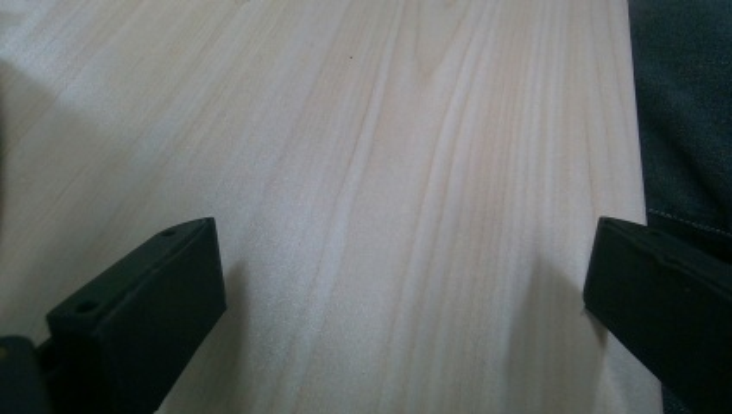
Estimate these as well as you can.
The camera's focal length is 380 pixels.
(1) What's the extra depth of pixel (435, 37) beyond pixel (61, 150)?
[A] 241 mm [B] 116 mm [C] 56 mm [D] 27 mm
Solution: D
(2) Is pixel (618, 49) nearer to the point the photo was taken from than pixel (684, 311)?
[A] No [B] Yes
Solution: A
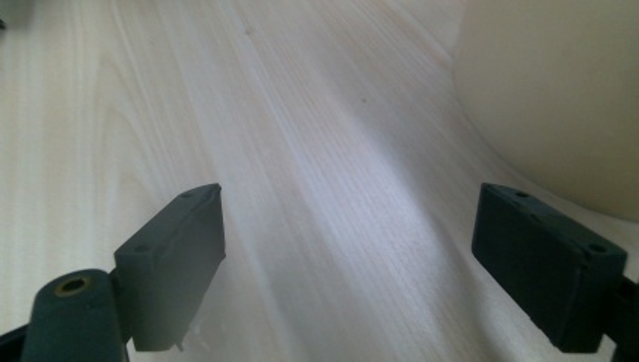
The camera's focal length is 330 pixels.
(3) What's the extra depth of pixel (189, 56) beyond pixel (379, 100)? A rough figure will do.
Solution: 25 mm
(4) Is pixel (214, 71) nearer to the point the photo was taken from than pixel (262, 243)?
[A] Yes [B] No
Solution: B
